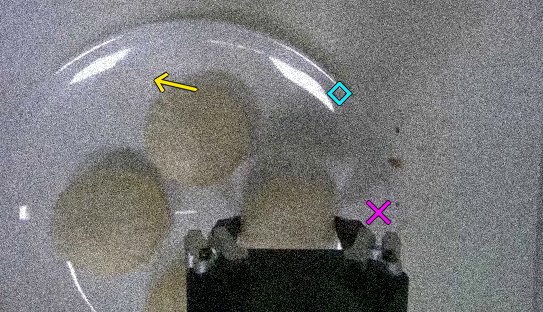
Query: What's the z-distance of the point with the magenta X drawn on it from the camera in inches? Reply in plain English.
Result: From the look of it, the point with the magenta X drawn on it is 10 inches from the camera.
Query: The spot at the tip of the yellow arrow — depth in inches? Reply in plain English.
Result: The estimated depth of the spot at the tip of the yellow arrow from the camera is 8 inches.
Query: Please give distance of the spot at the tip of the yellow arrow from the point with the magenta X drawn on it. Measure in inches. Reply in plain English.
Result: A straight line from the spot at the tip of the yellow arrow to the point with the magenta X drawn on it would be 8 inches long.
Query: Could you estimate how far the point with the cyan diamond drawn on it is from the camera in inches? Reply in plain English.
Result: Seen from the camera, the point with the cyan diamond drawn on it lies at a depth of 9 inches.
